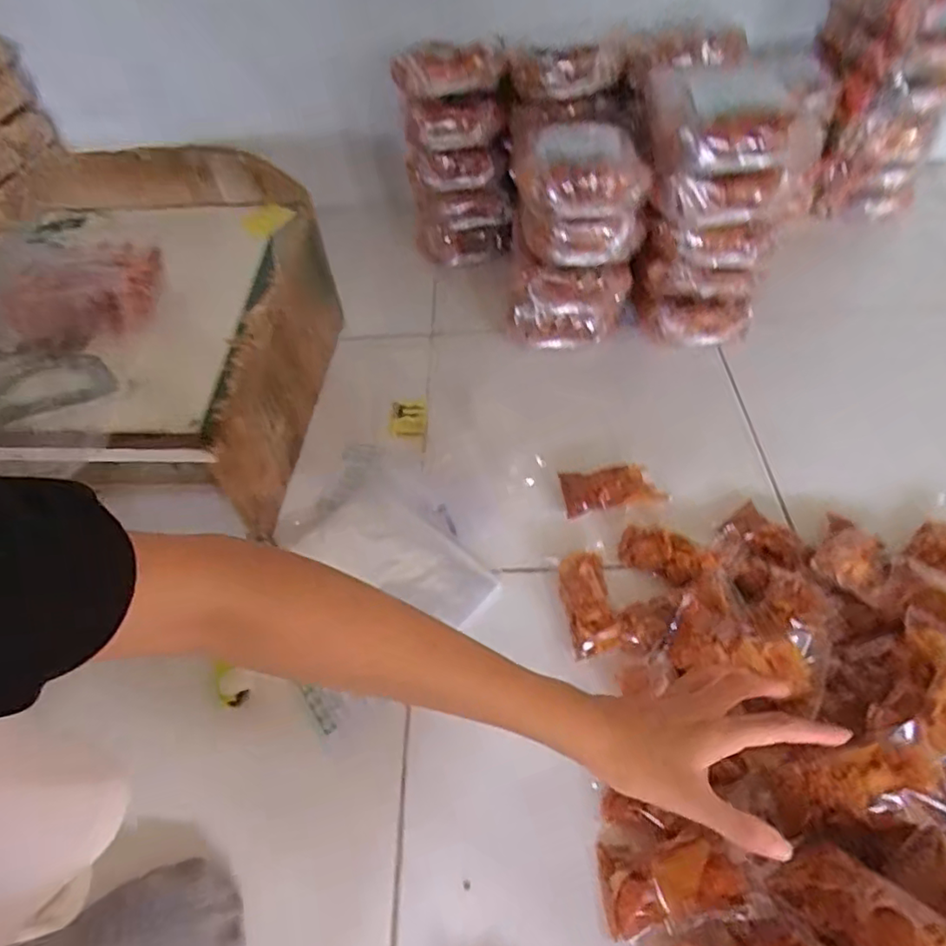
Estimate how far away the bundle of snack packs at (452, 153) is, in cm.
88.4
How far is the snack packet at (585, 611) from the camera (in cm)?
56.3
